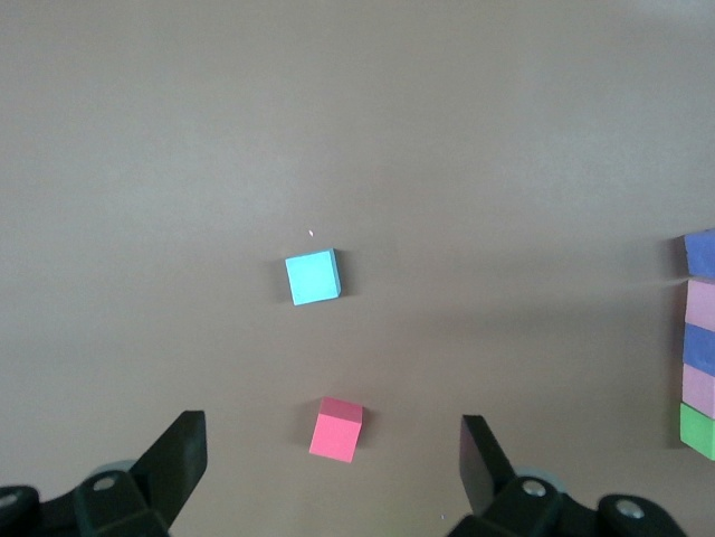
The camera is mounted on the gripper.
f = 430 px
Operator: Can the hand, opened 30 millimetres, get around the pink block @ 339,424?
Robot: No
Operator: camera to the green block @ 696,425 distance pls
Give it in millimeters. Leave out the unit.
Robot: 615
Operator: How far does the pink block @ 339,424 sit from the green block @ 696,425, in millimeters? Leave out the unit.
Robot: 511
